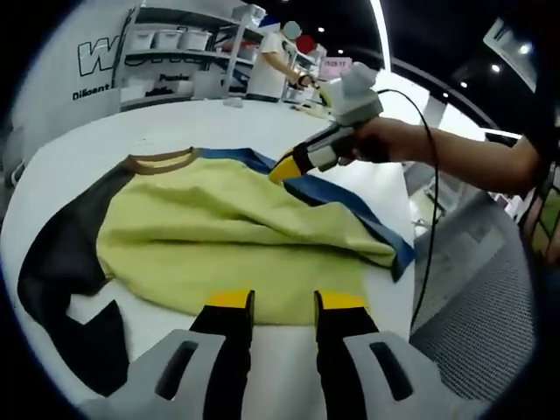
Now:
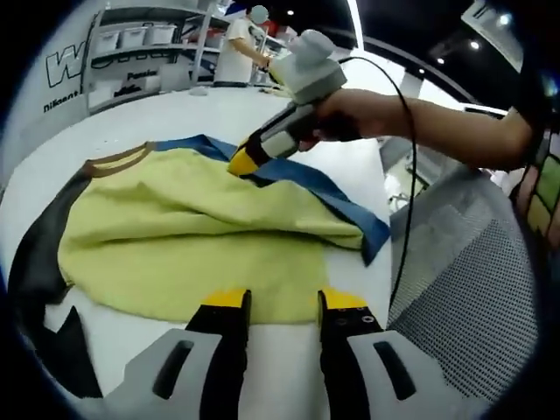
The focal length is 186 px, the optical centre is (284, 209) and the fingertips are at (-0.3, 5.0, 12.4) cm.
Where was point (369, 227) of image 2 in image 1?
[398, 248]
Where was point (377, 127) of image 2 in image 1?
[405, 152]
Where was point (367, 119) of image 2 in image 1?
[397, 144]
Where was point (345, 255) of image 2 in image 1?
[377, 271]
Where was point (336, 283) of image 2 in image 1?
[370, 295]
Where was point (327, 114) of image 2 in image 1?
[365, 136]
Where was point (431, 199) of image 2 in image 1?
[451, 227]
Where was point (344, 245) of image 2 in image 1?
[379, 262]
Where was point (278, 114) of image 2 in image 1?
[321, 131]
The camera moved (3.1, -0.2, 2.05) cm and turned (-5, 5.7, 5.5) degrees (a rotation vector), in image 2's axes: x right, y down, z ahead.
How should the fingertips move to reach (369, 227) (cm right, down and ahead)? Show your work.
Same point in image 1: (398, 248)
Lens distortion: too large to triangulate
Depth ≈ 19.5 cm
Right of the camera ≈ 9.7 cm
Down from the camera ≈ 1.9 cm
From the fingertips = (right, down, depth) − fingertips = (9.7, 1.9, 19.5) − (-0.3, 5.0, 12.4) = (10.0, -3.1, 7.1) cm
Between the fingers? no
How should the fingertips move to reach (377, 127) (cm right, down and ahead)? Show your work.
Same point in image 1: (405, 152)
Lens distortion: too large to triangulate
Depth ≈ 16.7 cm
Right of the camera ≈ 10.0 cm
Down from the camera ≈ -8.9 cm
From the fingertips = (right, down, depth) − fingertips = (10.0, -8.9, 16.7) − (-0.3, 5.0, 12.4) = (10.3, -13.9, 4.3) cm
Between the fingers? no
